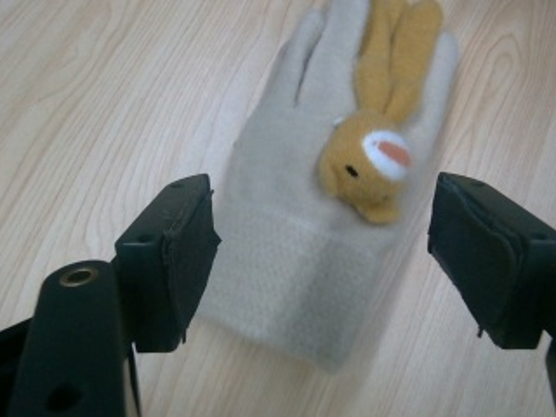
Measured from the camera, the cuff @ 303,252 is 7 inches away.
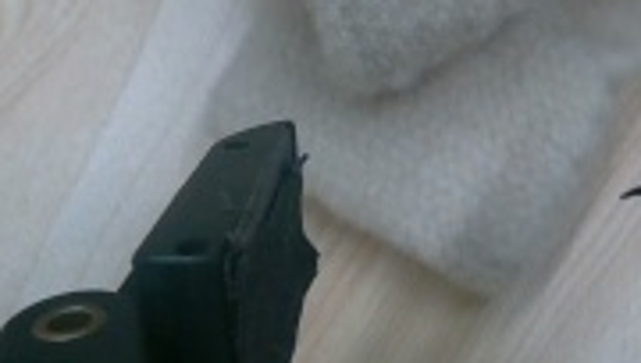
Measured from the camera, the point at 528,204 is 6 inches away.
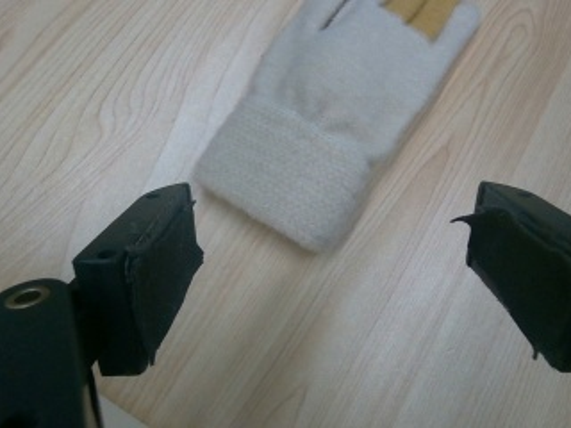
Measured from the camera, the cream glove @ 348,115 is 7 inches away.
